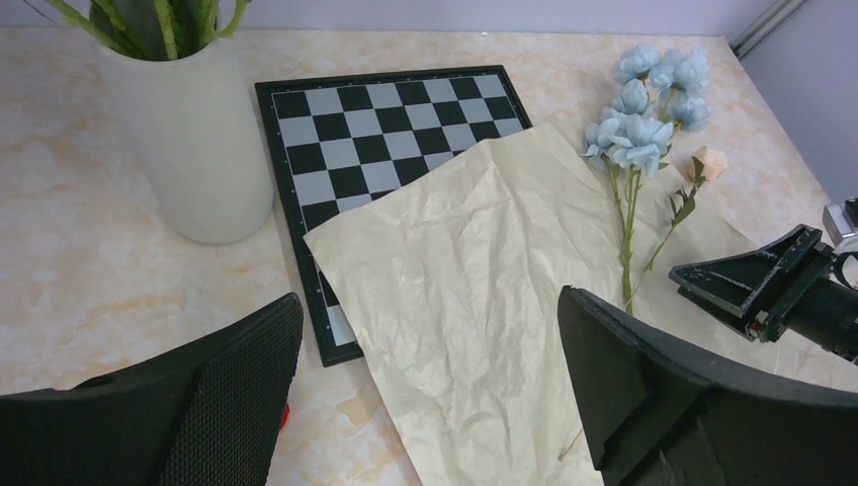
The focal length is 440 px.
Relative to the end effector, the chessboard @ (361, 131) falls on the left.
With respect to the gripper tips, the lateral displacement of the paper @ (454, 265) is 0.018 m to the right.
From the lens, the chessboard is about 0.486 m away.
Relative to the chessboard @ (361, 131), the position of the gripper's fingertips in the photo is lower.
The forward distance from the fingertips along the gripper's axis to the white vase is 0.146 m.
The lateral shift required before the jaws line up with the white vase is 0.151 m to the left.
